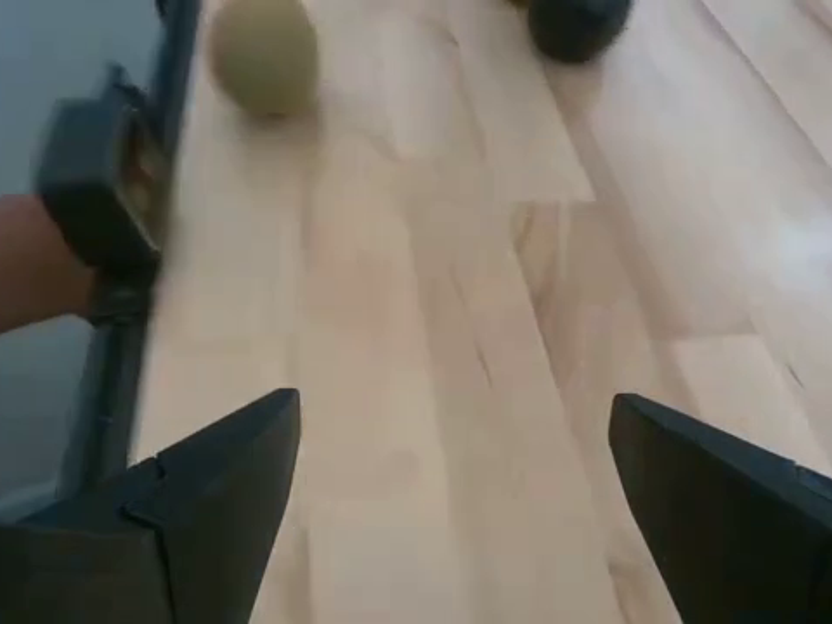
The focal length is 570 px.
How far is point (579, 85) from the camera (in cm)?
32.0
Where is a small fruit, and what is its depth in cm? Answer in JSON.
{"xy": [262, 51], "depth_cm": 25.7}
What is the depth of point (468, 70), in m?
0.321
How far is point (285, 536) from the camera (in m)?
0.174
